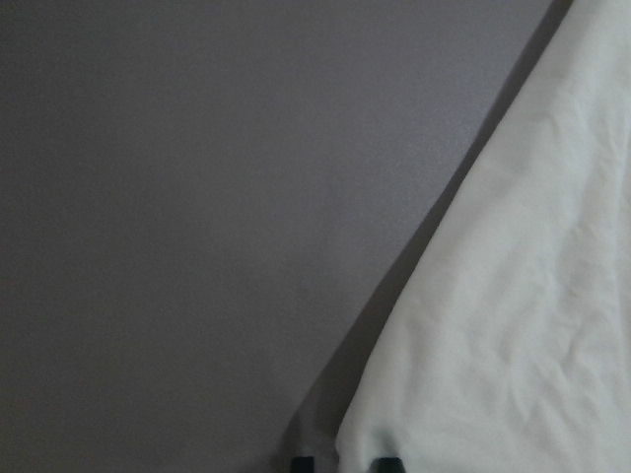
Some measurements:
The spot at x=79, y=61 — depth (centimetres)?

14.8

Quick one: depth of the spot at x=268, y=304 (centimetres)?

16.4

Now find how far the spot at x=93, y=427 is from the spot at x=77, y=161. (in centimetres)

8.3

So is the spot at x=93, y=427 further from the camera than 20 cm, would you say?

no

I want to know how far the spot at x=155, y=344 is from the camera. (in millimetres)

150

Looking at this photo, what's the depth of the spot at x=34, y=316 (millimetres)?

138

